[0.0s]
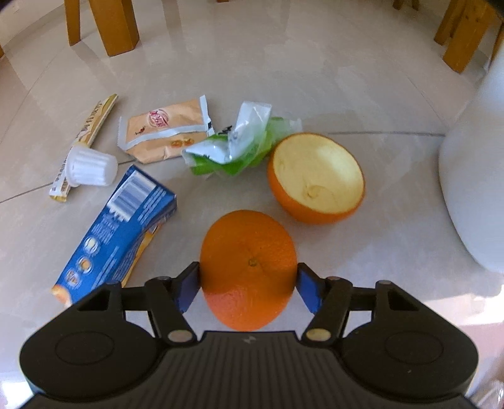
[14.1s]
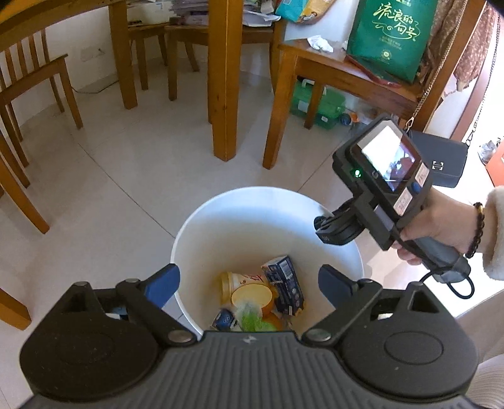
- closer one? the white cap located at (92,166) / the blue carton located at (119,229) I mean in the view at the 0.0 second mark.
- The blue carton
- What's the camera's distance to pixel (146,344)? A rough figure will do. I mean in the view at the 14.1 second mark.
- 54 mm
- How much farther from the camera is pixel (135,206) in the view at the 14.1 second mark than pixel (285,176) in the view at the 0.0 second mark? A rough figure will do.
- 479 mm
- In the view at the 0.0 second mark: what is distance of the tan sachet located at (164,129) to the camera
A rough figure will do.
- 216 mm
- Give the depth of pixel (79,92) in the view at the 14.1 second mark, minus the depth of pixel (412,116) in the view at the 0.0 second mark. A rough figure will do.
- 927 mm
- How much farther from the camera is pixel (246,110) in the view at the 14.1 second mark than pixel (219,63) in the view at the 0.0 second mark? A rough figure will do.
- 748 mm
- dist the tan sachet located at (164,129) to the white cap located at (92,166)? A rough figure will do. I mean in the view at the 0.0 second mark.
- 83 mm
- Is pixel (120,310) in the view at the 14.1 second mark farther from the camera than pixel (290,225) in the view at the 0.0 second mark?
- No
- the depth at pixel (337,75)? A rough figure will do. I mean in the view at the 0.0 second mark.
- 264 mm
